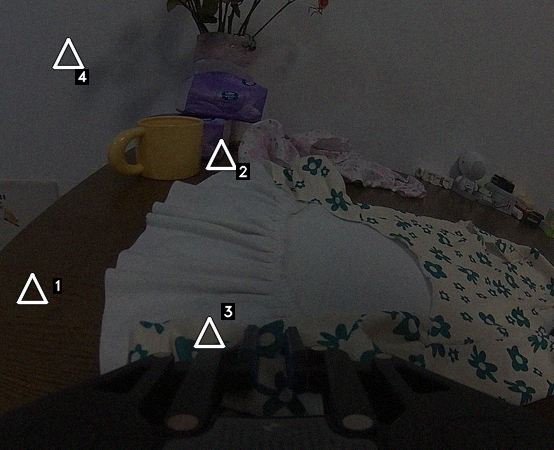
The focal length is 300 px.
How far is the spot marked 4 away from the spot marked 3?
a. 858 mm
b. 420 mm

a

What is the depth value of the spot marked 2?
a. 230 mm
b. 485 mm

b

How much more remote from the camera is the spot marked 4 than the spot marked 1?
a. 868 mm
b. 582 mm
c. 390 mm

c

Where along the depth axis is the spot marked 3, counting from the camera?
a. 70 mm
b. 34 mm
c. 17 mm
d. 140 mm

d

